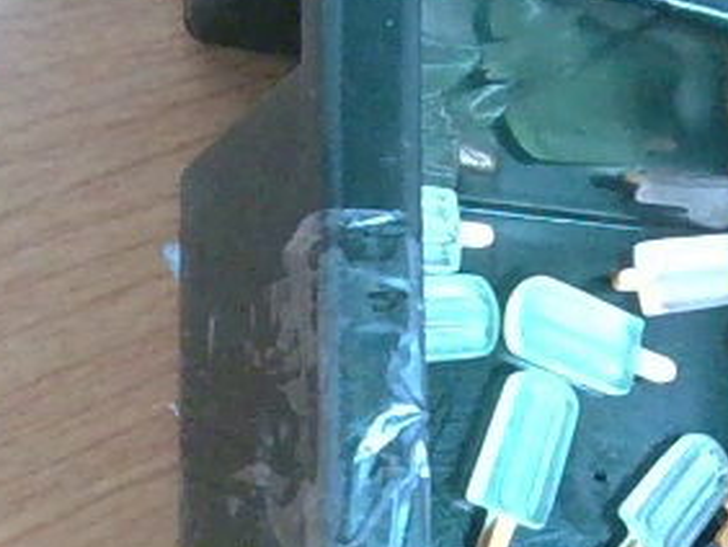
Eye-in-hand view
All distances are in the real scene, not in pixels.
Pixel (569, 73) and pixel (600, 292): distance? No need to be exact. Spell it out. Seven centimetres.
Could you check which is nearer to the camera, pixel (117, 233) or pixel (473, 39)? Pixel (473, 39).
How far is pixel (569, 73) from me, looking through this camera? No need to be exact. Spell it out. Thirteen centimetres.
depth of pixel (360, 486)
No need to be exact. Spell it out. Nine centimetres.
Estimate the camera's range to pixel (718, 305). No need to be exact. Spell it out. Twenty centimetres.
What's the distance from my viewpoint to pixel (600, 292)? No need to be exact. Spell it out. Nineteen centimetres.
Please estimate how far pixel (117, 233) lies from pixel (473, 39). No need to be exact. Spell it out. Seven centimetres.
